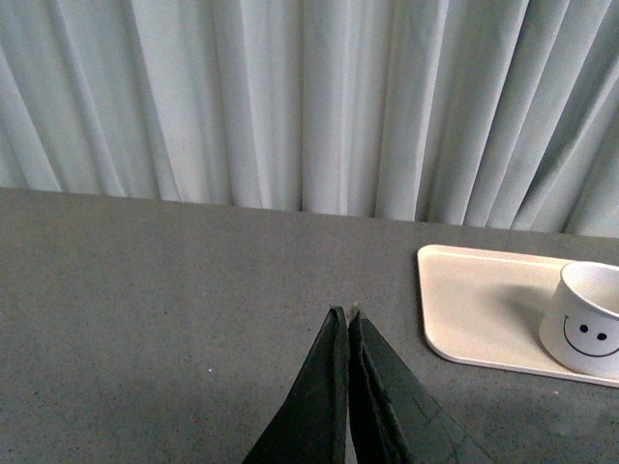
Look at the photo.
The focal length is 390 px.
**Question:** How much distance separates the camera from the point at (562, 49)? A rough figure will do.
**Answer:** 490 millimetres

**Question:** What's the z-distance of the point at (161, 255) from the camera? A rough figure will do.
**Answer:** 568 millimetres

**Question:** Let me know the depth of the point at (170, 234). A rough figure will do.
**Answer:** 625 millimetres

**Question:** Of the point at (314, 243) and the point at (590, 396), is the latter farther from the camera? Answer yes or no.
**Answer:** No

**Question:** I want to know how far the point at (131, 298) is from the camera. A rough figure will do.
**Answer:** 479 millimetres

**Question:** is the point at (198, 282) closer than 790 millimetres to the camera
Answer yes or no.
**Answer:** Yes

